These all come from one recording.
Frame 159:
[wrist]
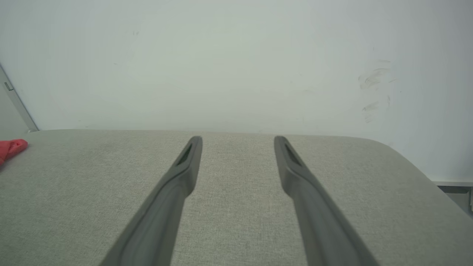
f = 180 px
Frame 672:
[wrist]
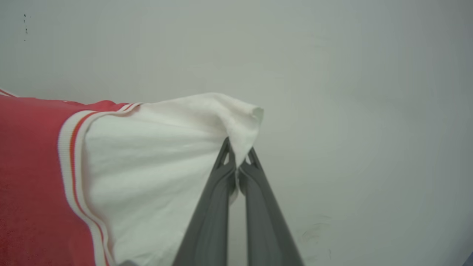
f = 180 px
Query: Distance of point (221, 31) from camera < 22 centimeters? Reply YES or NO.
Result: NO
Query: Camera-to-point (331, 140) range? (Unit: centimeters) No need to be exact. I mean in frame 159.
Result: 45 centimeters
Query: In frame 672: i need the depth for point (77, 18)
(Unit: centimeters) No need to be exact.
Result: 31 centimeters
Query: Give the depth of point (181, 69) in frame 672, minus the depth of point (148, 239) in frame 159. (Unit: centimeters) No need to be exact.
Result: 29 centimeters
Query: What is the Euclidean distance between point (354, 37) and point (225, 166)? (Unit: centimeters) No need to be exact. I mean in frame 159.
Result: 51 centimeters
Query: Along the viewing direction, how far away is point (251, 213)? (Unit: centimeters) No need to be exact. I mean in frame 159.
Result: 26 centimeters
